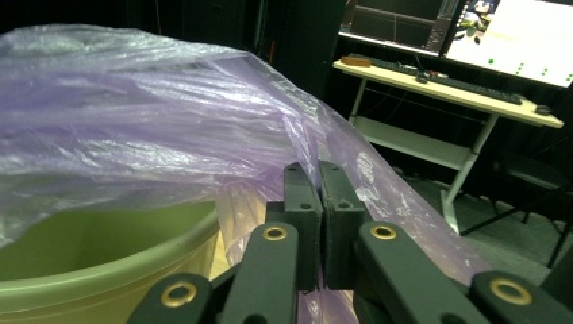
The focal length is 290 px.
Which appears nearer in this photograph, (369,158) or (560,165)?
(369,158)

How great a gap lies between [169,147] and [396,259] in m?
0.102

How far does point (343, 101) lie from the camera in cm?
186.0

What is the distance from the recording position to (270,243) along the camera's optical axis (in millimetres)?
66

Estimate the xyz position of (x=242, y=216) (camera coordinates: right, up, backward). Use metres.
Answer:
(-0.019, -0.024, -0.133)

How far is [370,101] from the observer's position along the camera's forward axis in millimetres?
1936

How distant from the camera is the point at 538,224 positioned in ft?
5.993

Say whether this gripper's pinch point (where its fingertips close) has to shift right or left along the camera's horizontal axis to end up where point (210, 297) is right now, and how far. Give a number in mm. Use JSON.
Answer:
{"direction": "left", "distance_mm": 23}

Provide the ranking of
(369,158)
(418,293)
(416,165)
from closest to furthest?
1. (418,293)
2. (369,158)
3. (416,165)

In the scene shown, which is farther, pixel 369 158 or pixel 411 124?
pixel 411 124

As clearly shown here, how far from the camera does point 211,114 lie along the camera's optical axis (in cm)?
13.1

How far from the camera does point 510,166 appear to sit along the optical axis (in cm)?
148.2

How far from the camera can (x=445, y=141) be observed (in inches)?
73.68

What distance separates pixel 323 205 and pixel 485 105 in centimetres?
149.9

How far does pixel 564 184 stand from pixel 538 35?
28.68 inches

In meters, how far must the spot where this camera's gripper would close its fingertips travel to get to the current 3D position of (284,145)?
0.024

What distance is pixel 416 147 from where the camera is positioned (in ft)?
6.033

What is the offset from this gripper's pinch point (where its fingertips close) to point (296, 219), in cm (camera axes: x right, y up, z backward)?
(-0.6, -0.7, 3.4)

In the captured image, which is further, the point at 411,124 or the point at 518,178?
the point at 411,124

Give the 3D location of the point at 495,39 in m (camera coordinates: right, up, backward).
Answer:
(1.066, 0.626, -1.476)

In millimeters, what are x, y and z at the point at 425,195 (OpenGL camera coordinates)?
(913, -210, -1909)

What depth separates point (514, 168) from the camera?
146.8cm

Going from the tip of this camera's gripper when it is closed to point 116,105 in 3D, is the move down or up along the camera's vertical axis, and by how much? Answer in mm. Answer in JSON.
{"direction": "up", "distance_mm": 34}

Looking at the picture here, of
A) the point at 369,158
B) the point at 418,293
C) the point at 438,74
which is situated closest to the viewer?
the point at 418,293

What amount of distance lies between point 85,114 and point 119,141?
0.069ft

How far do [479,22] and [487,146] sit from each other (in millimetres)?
697

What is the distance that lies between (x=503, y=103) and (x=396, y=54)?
59.7cm
